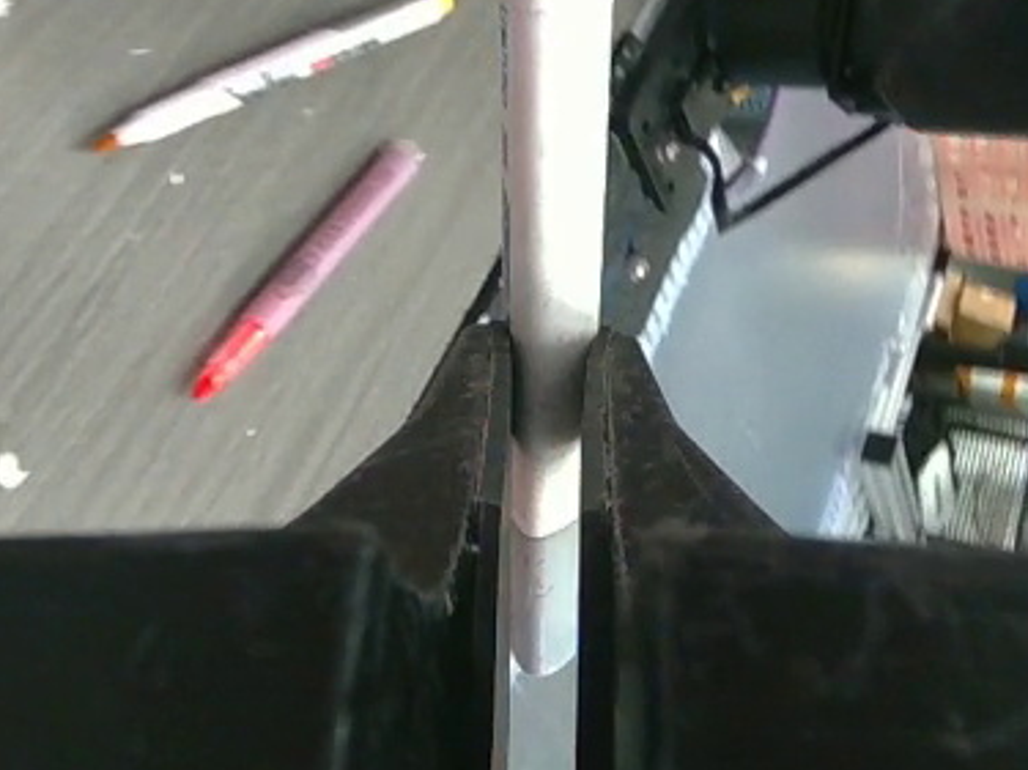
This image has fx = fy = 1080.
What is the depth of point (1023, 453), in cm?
350.9
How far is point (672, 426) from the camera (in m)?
0.106
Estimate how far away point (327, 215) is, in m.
0.322
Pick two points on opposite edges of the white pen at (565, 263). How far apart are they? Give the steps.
Real span: about 1.2 cm
Edge pixels: (505, 263), (601, 263)
Span in pixels = 601 - 505 = 96 px
